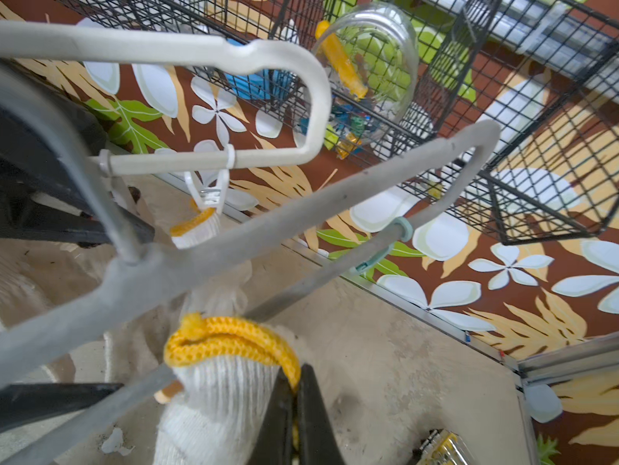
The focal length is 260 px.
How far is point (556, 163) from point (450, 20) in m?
0.189

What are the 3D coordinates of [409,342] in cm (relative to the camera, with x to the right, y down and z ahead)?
(17.2, 17.8, 46.5)

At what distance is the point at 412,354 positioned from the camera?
453 millimetres

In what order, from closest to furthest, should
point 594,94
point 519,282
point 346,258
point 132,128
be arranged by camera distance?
1. point 346,258
2. point 594,94
3. point 519,282
4. point 132,128

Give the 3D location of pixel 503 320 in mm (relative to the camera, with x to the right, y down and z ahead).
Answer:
(351, 148, 495)

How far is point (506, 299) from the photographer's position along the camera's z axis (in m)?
0.462

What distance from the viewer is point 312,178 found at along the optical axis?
42.3 cm

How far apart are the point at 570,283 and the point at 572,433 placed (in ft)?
0.829

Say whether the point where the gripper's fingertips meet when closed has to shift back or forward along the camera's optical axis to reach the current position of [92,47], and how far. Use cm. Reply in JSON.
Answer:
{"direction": "back", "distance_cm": 2.5}

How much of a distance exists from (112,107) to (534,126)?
623mm

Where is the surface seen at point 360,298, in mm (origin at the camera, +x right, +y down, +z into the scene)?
(92, 112, 482)

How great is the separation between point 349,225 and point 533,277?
28.4 centimetres

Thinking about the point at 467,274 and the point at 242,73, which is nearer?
the point at 242,73

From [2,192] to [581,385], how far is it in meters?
0.752

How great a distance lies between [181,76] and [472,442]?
0.669 m

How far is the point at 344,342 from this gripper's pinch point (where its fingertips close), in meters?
0.352

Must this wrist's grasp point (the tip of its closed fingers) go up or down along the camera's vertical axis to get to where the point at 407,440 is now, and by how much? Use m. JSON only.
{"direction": "down", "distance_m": 0.220}

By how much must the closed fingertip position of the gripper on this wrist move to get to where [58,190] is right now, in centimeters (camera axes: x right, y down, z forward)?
(-10.1, -6.7, 0.9)

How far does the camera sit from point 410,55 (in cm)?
17.8

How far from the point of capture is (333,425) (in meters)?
0.350

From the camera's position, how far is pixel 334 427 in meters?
0.349

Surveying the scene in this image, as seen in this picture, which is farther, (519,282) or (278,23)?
(519,282)

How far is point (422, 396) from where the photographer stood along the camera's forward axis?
41.7cm

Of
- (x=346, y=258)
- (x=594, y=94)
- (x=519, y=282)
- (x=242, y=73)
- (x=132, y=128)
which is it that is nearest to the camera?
(x=242, y=73)

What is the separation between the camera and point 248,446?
0.088m

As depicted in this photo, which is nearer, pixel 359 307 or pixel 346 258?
pixel 346 258

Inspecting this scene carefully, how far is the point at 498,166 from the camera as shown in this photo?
30.0 centimetres
